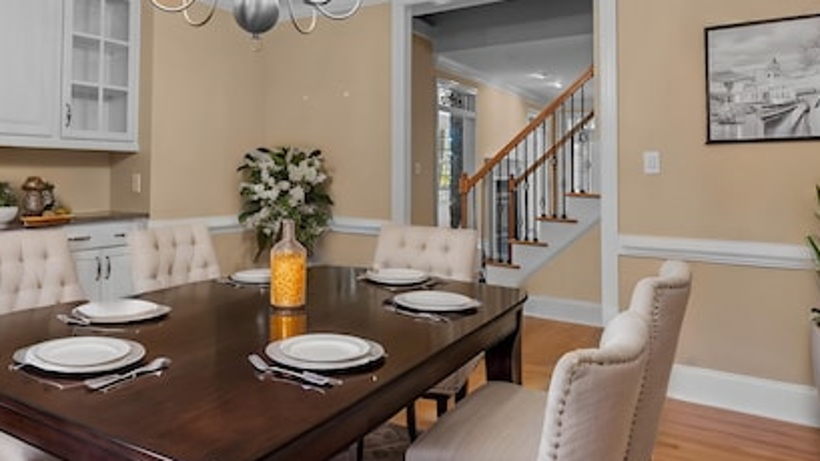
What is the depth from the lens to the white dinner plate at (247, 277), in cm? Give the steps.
Edge pixels: (229, 277), (269, 277)
True size across the line of sight ≈ 15.5 cm
Apparent size = 269 - 229 = 40 px
Focal length ≈ 620 px
Depth = focal length × true size / apparent size = 620 × 15.5 / 40 = 240.2 cm
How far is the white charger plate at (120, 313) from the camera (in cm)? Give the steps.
Edge pixels: (70, 311), (170, 311)
True size across the line of sight ≈ 29.6 cm
Apparent size = 170 - 70 = 100 px
Depth = focal length × true size / apparent size = 620 × 29.6 / 100 = 183.5 cm
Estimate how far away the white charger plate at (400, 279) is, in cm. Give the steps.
Edge pixels: (363, 277), (431, 277)
True size across the line of sight ≈ 26.2 cm
Apparent size = 431 - 363 = 68 px
Depth = focal length × true size / apparent size = 620 × 26.2 / 68 = 238.9 cm
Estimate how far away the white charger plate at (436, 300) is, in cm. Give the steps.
Edge pixels: (391, 301), (479, 301)
True size across the line of sight ≈ 28.2 cm
Apparent size = 479 - 391 = 88 px
Depth = focal length × true size / apparent size = 620 × 28.2 / 88 = 198.7 cm
